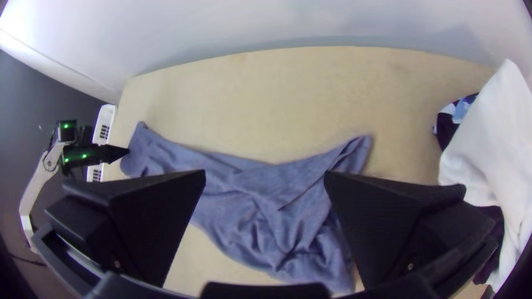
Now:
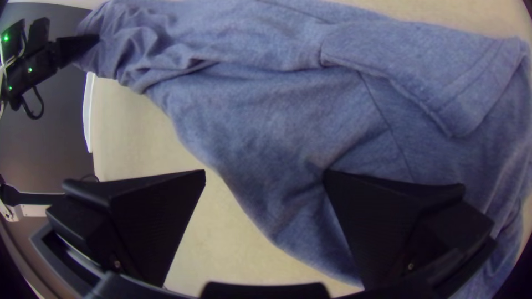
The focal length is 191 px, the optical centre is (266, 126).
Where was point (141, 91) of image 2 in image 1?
hidden
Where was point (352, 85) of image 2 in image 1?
[248, 197]
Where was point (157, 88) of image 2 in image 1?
hidden
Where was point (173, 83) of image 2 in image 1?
hidden
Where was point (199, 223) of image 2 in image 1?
[200, 262]
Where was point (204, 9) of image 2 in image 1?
[191, 158]
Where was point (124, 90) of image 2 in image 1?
hidden
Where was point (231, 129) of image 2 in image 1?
[210, 214]
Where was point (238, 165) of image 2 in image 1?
[214, 228]
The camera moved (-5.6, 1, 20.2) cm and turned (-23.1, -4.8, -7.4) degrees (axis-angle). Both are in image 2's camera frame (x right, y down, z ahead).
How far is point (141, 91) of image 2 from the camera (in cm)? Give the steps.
Same point in image 1: hidden, so can't triangulate
Estimated depth: about 18.6 cm
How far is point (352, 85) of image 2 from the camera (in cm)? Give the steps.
Same point in image 1: (248, 197)
Lens distortion: too large to triangulate
Estimated depth: about 9.5 cm
